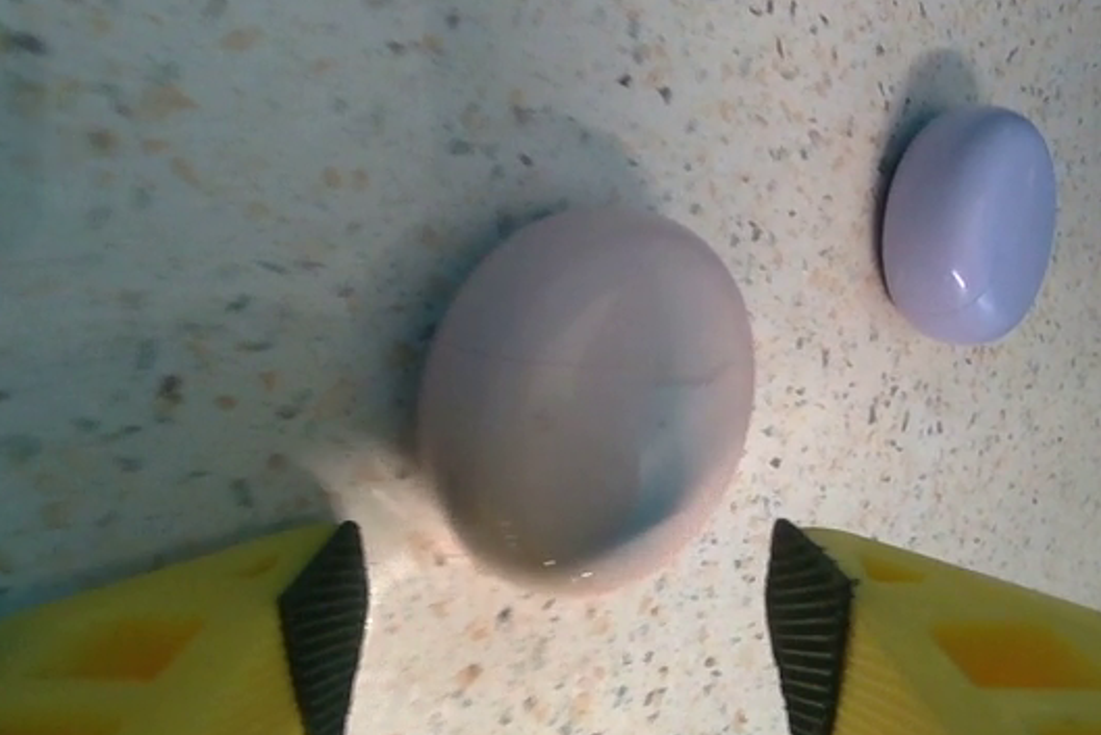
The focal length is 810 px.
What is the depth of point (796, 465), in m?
0.156
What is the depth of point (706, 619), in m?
0.144
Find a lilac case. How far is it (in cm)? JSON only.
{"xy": [970, 221], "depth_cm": 15.1}
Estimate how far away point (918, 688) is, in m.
0.064
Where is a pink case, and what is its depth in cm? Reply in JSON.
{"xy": [587, 398], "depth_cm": 9.0}
